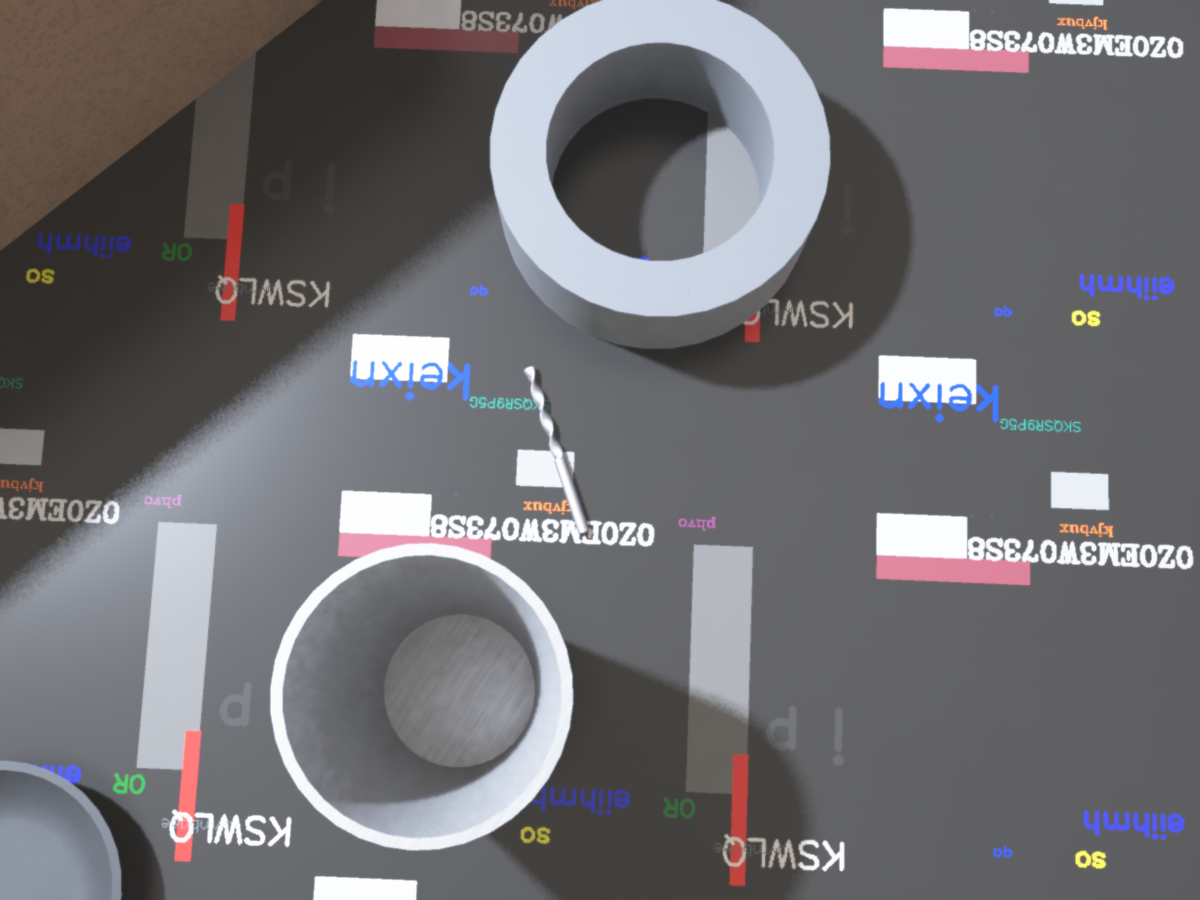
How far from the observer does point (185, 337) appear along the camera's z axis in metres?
0.522

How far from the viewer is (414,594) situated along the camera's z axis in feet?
1.495

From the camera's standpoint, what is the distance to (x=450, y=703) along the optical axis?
0.498m

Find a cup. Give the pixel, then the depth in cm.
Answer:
[421, 696], 49.8 cm

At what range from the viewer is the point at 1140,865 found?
49.3cm

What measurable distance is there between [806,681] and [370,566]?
0.175 meters

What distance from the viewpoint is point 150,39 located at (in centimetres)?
48.5

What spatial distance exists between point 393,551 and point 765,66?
8.27 inches

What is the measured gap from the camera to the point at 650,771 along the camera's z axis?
0.498 m

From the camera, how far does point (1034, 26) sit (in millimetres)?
539

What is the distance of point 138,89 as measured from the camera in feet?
1.654

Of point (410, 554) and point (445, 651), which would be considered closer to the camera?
point (410, 554)

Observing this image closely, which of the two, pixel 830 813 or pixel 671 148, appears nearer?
pixel 830 813

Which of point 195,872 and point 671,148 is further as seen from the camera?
point 671,148

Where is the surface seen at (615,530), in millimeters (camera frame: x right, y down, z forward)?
(5, 28, 511)

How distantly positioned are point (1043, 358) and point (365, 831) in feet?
0.951

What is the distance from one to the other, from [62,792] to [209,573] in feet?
0.283

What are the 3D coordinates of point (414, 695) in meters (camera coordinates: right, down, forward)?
(-0.064, 0.084, 0.498)
